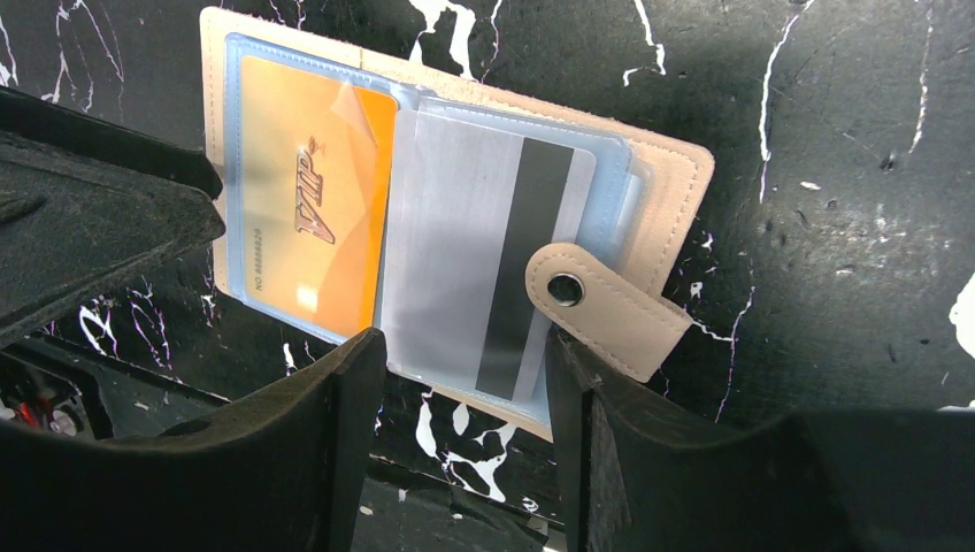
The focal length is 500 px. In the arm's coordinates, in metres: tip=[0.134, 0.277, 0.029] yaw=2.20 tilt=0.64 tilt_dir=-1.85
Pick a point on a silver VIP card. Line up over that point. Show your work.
Silver VIP card: pixel (489, 186)
Spot straight below the gripper: (473, 328)
Error right in the image: about 0.006 m
Error up in the image: about 0.045 m
Image right, in the arm's axes = (cos(yaw), sin(yaw)) = (cos(2.20), sin(2.20)) = (-0.589, 0.808)
Image up, in the arm's axes = (-sin(yaw), cos(yaw)) = (-0.808, -0.589)
Move = error right * image right + error up * image up = 0.006 * (-0.589, 0.808) + 0.045 * (-0.808, -0.589) = (-0.040, -0.022) m
Goal = tip + move = (0.134, 0.277) + (-0.040, -0.022) = (0.094, 0.255) m
Distance to move = sqrt((-0.040)^2 + (-0.022)^2) = 0.046 m
Lined up before the move (within 0.02 m)? 0.046 >= 0.02, so no
